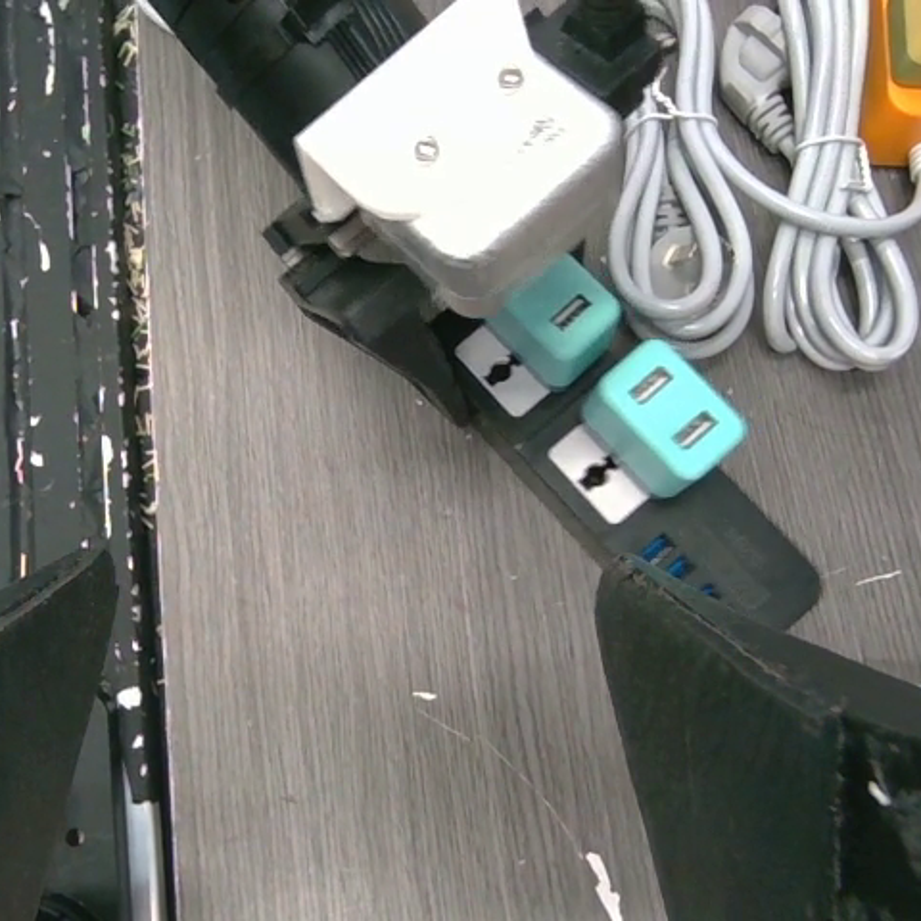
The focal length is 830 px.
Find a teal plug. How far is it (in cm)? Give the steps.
Location: (659, 417)
Opposite edges: (610, 370), (710, 470)
Size in pixels = √((710 − 610)² + (470 − 370)²) = 141 px
Physical size ≈ 4.1 cm
Distance = focal length × physical size ÷ size in pixels = 830 × 4.1 ÷ 141 = 24.1 cm
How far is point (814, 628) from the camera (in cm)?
29.7
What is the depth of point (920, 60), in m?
0.29
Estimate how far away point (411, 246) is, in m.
0.15
